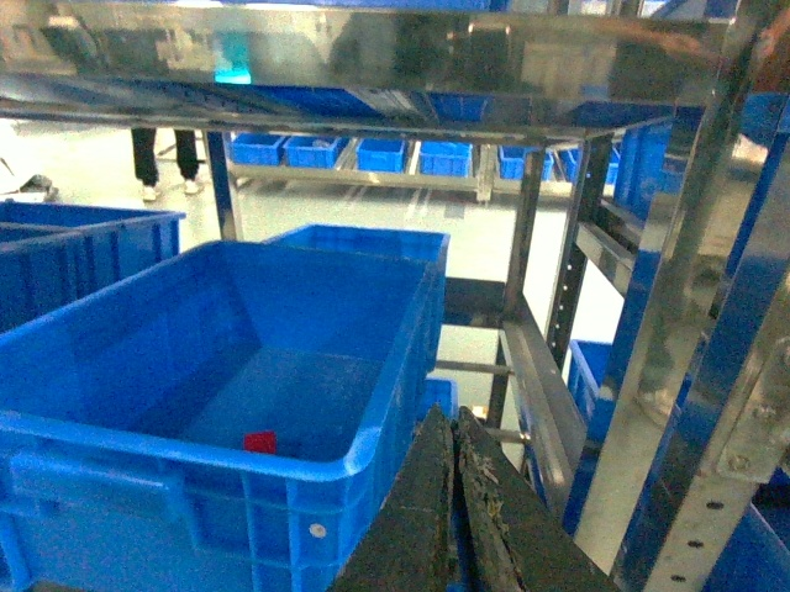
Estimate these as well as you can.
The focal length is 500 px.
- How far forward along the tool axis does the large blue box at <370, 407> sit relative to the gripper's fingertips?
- The large blue box at <370, 407> is 7.0 inches ahead.
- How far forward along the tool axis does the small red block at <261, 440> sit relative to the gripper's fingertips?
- The small red block at <261, 440> is 11.6 inches ahead.
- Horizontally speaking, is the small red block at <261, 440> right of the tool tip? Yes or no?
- No
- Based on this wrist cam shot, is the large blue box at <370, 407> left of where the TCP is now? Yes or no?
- Yes
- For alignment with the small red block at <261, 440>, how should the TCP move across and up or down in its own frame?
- Aligning the claw with the small red block at <261, 440> in the end effector's frame takes 6.2 inches to the left and 11.9 inches down.
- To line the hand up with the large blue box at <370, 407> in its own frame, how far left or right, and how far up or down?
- The in-plane displacement from the gripper axis to the large blue box at <370, 407> amounts to 1.3 inches to the left and 6.0 inches down.
